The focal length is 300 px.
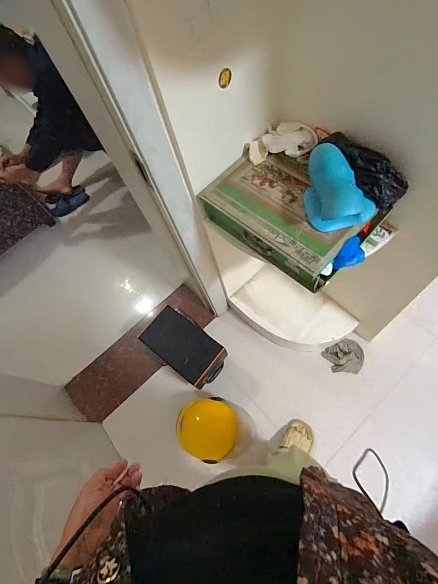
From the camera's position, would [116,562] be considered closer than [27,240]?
Yes

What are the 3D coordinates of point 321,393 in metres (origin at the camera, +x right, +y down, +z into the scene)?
(0.427, 0.425, 1.264)

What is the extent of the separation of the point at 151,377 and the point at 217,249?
65.1cm

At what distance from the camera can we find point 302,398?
127.8 cm

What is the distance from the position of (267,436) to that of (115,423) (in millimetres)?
667

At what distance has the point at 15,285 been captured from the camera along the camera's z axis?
1.810m

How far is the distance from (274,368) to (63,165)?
1702mm

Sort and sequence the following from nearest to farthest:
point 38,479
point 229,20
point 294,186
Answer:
point 229,20 → point 294,186 → point 38,479

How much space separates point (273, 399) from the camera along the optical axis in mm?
1303

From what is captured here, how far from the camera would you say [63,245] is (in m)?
1.839

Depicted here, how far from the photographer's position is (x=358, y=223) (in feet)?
2.218

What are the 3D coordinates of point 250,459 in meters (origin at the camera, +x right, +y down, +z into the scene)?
(0.116, 0.625, 1.125)

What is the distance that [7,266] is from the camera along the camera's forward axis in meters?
1.763

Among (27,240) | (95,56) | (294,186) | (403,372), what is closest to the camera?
(95,56)

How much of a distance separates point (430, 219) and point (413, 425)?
0.754 metres

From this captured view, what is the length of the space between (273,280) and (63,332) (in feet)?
4.696

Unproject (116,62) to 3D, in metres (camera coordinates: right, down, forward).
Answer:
(-0.171, -0.385, 0.508)

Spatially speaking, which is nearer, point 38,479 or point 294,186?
point 294,186

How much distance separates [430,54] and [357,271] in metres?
0.709

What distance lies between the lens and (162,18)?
50.5 cm

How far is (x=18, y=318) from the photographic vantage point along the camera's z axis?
6.046ft

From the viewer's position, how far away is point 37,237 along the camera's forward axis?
1783 millimetres

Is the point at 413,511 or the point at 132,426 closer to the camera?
the point at 413,511
